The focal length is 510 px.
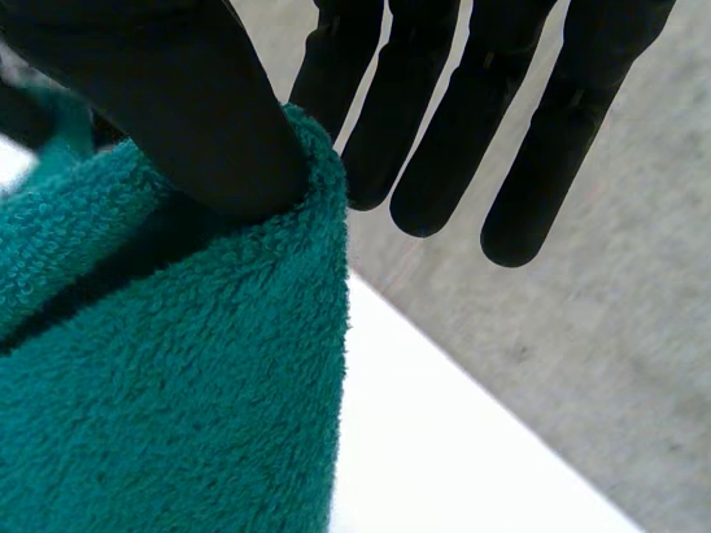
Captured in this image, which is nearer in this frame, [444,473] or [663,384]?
[444,473]

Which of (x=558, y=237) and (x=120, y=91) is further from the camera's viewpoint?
(x=558, y=237)

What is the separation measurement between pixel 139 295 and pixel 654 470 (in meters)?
0.71

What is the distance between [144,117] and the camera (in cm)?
6.0

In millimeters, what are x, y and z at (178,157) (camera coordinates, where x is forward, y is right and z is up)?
(66, -23, 14)

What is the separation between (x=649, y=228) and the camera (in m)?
0.60

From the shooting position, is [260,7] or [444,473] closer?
[444,473]

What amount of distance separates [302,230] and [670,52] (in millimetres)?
669

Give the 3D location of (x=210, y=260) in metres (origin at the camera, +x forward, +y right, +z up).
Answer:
(0.077, -0.022, 0.001)

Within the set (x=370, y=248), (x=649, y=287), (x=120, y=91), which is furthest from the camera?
(x=370, y=248)

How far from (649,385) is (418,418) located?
0.29m

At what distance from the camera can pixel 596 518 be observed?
1.927 ft

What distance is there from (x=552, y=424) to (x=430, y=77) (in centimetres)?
64.3

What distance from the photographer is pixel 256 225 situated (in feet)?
0.26

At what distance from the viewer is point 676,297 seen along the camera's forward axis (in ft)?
1.95

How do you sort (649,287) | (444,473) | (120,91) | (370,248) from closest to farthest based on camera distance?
(120,91) → (444,473) → (649,287) → (370,248)

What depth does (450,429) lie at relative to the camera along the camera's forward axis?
0.57 metres

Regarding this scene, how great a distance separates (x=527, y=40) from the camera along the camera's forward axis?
12.1cm

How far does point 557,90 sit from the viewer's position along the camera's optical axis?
11.8 cm

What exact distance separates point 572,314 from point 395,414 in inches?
11.04

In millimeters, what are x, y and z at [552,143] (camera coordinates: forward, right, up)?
(118, 46, 29)

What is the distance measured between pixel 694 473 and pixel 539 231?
643 millimetres

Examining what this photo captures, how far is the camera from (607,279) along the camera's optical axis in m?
0.63
